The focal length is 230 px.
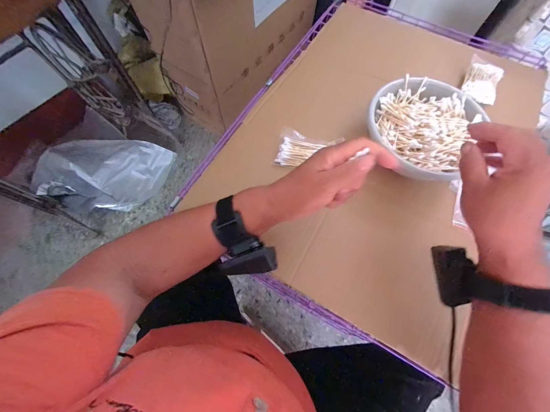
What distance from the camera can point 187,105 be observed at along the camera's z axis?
2.976ft

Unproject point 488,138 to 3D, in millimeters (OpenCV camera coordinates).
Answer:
(229, -72, 251)

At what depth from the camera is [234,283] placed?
880 millimetres

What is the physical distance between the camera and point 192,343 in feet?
1.011

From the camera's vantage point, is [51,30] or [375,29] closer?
[375,29]

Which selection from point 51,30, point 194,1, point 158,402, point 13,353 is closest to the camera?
point 13,353

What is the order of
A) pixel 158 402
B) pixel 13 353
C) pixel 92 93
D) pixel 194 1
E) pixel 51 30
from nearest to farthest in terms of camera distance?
pixel 13 353 < pixel 158 402 < pixel 194 1 < pixel 51 30 < pixel 92 93

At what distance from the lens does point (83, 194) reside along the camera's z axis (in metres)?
0.874

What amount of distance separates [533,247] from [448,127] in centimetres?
22.0

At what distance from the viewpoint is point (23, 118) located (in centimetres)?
80.7

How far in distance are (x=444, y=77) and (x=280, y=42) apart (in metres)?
0.743

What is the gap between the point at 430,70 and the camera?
1.682 feet

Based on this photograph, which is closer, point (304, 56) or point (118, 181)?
point (304, 56)

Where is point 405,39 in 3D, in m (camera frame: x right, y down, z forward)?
(0.299, -0.380, 0.535)

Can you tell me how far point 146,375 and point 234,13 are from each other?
0.906 m

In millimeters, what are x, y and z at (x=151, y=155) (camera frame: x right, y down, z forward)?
(-521, -215, 988)

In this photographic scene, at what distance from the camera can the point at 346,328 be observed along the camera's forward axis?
0.821 meters

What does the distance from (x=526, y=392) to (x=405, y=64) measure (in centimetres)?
58.7

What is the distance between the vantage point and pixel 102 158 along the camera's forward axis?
2.897 ft

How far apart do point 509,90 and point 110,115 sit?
1235 mm

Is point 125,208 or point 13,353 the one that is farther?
point 125,208

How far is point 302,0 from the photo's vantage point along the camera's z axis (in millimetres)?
974

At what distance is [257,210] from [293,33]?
1104 millimetres
